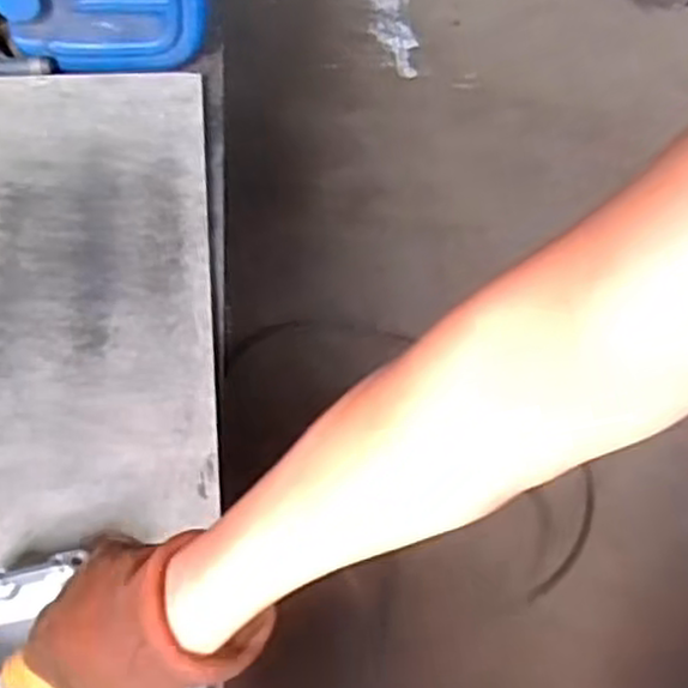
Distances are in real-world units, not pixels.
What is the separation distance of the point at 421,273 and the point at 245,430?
19.07 inches

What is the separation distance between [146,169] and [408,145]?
96.2cm

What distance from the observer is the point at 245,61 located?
1951 mm

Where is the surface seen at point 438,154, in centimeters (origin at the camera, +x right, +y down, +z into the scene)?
(20.4, -42.2, 196.2)

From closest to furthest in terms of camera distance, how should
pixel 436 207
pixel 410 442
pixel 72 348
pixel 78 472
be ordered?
pixel 410 442 < pixel 78 472 < pixel 72 348 < pixel 436 207

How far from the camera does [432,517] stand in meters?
0.396

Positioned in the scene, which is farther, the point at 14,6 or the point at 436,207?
the point at 436,207

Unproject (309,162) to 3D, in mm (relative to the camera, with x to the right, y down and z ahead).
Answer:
(-75, -384, 1841)

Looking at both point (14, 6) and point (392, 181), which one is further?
point (392, 181)

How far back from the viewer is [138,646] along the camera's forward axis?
1.341ft

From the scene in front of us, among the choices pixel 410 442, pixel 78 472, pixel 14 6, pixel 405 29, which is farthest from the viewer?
pixel 405 29

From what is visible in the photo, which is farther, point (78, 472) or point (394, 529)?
point (78, 472)

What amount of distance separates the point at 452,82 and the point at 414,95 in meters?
0.124

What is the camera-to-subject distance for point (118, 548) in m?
0.476

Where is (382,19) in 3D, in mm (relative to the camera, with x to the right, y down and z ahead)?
(96, -835, 2253)

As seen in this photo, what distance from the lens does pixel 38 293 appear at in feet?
3.122

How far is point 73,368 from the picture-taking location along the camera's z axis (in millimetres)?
895

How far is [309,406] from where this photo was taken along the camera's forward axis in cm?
157.4

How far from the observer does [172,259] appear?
3.298ft

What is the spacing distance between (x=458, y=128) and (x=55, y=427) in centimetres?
140.6

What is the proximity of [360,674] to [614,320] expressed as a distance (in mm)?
875

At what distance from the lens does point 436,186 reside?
189.8cm

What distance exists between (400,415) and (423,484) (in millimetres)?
36
